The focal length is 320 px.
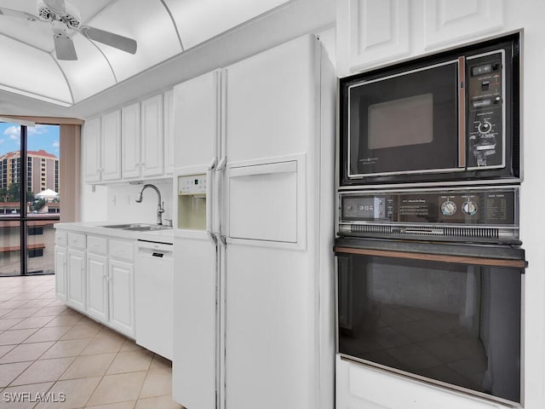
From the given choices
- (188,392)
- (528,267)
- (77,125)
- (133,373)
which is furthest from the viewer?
(77,125)

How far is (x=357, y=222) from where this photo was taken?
1.42m

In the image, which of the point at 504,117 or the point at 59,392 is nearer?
the point at 504,117

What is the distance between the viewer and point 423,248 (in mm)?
1250

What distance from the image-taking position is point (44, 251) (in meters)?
5.30

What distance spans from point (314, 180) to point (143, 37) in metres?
2.37

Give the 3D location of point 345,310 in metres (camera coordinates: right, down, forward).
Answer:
(0.33, 0.48, 1.43)

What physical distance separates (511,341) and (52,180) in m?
6.17

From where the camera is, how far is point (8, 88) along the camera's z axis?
368 cm

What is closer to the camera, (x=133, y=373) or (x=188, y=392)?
(x=188, y=392)

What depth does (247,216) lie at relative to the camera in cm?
152

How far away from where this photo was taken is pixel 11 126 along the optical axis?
16.6 ft

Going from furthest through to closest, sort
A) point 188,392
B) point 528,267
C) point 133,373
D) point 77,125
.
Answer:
1. point 77,125
2. point 133,373
3. point 188,392
4. point 528,267

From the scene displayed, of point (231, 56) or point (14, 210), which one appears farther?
point (14, 210)

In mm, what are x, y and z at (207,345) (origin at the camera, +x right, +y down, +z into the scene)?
(-344, 744, 1669)

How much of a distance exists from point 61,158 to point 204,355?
4487 millimetres

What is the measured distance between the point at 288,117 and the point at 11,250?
227 inches

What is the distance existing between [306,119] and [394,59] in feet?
1.49

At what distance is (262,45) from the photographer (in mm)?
2396

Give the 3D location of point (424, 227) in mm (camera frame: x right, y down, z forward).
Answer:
(607, 90, 1263)

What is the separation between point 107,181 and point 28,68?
1568mm

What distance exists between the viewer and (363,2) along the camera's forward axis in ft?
4.64

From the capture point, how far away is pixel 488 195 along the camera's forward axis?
1.14m
